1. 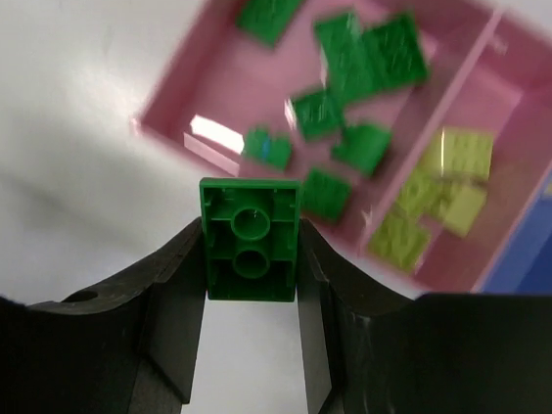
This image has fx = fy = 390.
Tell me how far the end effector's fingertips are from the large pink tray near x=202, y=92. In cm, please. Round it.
17 cm in a straight line.

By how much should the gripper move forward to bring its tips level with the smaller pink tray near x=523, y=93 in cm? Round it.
Approximately 15 cm.

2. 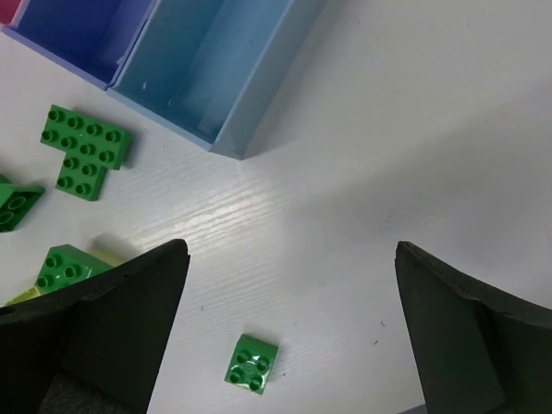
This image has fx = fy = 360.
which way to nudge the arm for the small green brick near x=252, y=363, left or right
Looks like left.

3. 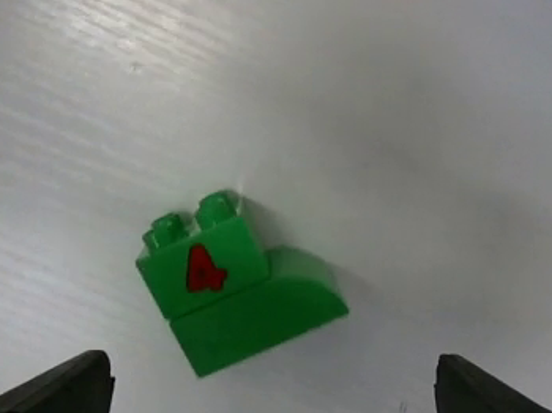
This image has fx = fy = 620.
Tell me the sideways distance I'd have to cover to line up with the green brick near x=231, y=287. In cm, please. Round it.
Just about 1 cm left.

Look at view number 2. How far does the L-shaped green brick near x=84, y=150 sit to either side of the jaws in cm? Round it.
For the L-shaped green brick near x=84, y=150: 16 cm left.

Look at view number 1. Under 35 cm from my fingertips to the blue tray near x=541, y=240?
yep

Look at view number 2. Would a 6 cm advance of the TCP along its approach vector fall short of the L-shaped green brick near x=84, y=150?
yep

